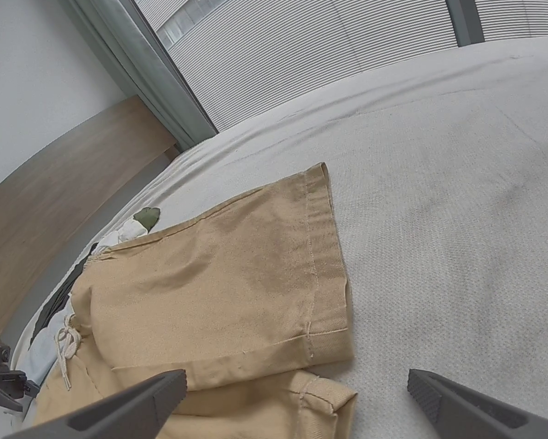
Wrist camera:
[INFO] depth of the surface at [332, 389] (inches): 3.5
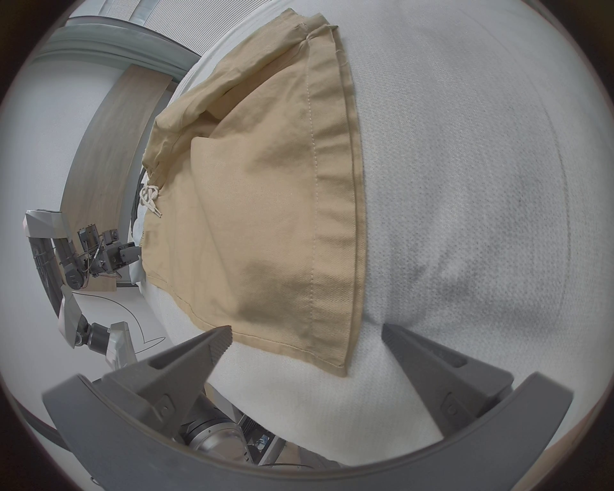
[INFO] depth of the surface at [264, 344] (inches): 3.6
